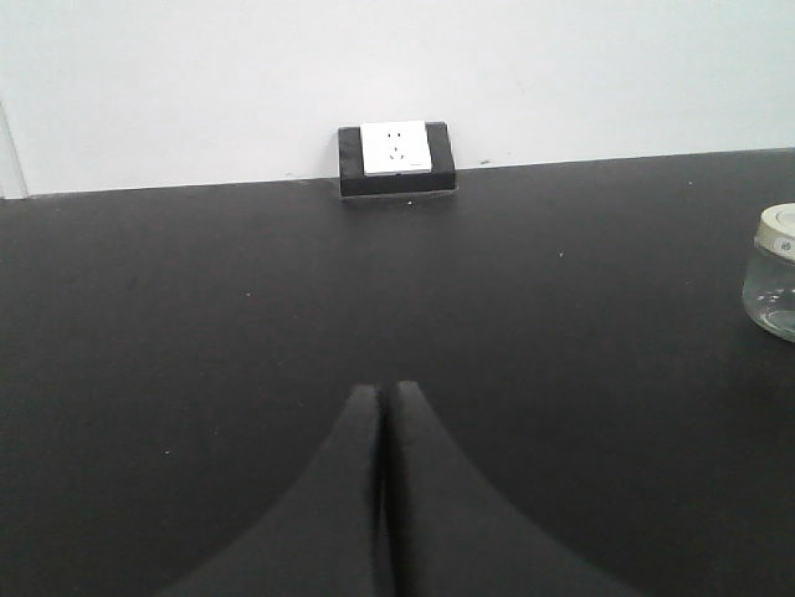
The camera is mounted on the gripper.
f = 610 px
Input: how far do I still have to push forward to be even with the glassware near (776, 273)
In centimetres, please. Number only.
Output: 28.1
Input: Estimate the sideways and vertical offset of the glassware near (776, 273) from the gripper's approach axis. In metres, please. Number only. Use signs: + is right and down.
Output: (0.266, 0.082)
